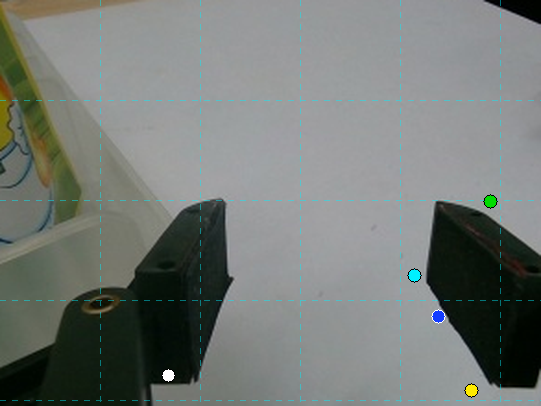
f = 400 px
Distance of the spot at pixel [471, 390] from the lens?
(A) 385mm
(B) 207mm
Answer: (B) 207mm
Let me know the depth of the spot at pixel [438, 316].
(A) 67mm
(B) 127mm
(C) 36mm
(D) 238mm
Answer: (D) 238mm
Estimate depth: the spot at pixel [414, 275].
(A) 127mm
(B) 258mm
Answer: (B) 258mm
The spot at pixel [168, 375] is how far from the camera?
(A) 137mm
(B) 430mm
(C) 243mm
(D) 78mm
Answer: (D) 78mm
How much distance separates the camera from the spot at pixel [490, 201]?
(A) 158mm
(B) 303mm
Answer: (B) 303mm
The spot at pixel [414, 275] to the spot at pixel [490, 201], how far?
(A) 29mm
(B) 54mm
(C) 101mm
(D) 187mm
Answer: (C) 101mm
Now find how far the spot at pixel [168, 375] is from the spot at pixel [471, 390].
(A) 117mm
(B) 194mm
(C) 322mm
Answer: (B) 194mm
